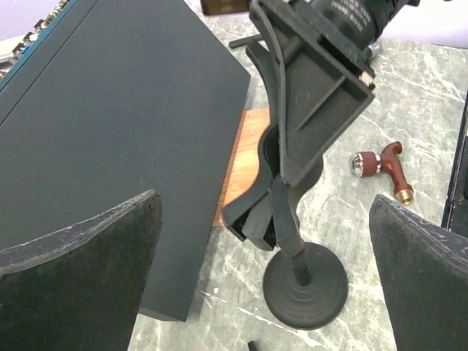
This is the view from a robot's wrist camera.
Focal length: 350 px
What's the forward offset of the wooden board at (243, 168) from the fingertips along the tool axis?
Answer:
27 centimeters
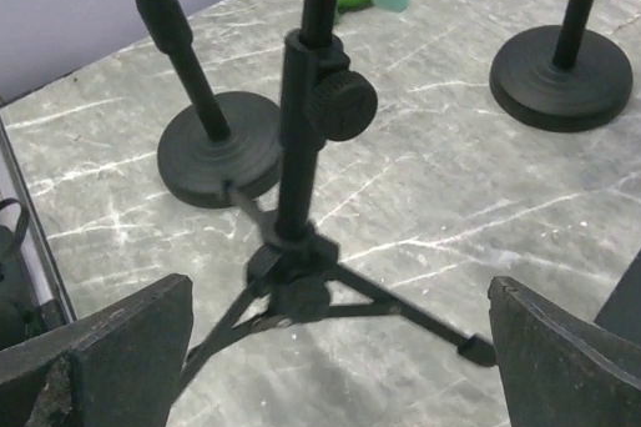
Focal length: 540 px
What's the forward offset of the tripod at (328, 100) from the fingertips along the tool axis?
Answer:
5 centimeters
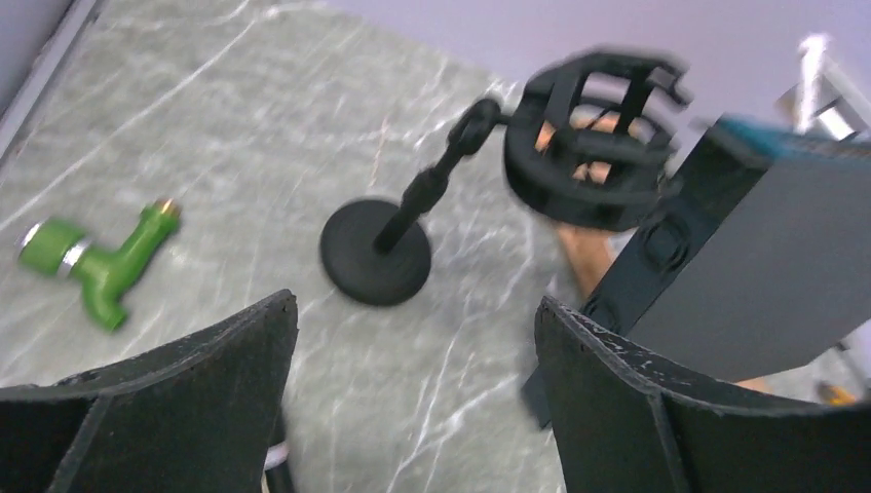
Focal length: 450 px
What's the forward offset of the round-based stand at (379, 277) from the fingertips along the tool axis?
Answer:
16 centimeters
